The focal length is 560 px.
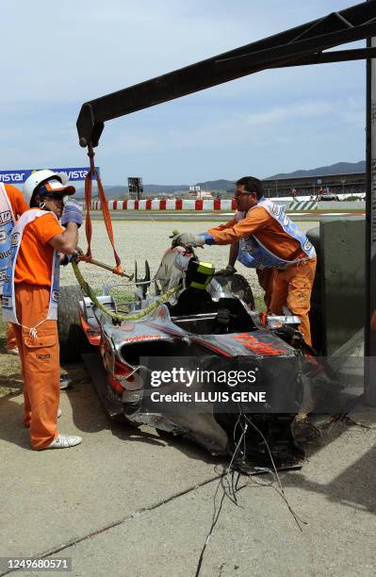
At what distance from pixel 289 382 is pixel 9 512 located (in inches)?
71.2

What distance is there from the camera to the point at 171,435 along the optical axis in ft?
13.2

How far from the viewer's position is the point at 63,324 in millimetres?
5797

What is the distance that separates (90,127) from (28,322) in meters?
1.73

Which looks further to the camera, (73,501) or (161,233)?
(161,233)

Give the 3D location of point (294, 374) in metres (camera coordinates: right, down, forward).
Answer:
(0.68, 0.55, 3.56)

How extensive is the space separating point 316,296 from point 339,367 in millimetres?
778

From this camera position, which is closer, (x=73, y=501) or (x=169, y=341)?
(x=73, y=501)

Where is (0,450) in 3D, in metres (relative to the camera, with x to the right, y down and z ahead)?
(-1.32, 1.14, 3.92)

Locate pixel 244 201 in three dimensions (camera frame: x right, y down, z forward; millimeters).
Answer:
(548, -845, 5418)

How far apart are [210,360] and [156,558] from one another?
1322mm

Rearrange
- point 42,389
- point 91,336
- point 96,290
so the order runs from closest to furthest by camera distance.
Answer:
point 42,389, point 91,336, point 96,290

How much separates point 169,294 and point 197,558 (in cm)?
232

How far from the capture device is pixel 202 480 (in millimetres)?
3410

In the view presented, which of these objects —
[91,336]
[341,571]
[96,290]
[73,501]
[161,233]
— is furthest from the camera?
[161,233]

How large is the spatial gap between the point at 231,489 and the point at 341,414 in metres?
1.48

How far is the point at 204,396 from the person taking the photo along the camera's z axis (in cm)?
371

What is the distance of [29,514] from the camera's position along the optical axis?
10.1 ft

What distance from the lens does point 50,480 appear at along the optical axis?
136 inches

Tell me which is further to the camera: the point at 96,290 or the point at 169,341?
the point at 96,290

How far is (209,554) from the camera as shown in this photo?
2.69 m

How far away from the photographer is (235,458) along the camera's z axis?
354cm

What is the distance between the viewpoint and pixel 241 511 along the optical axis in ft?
10.1
